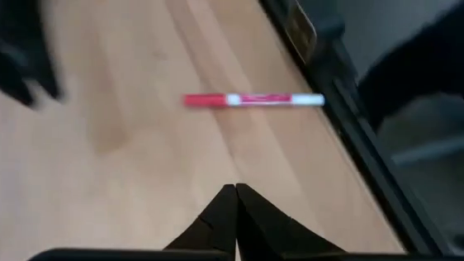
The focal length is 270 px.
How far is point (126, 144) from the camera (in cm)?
29.2
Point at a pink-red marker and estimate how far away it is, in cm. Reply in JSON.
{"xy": [253, 101], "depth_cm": 27.0}
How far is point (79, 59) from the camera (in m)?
0.346
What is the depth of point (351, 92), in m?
0.240
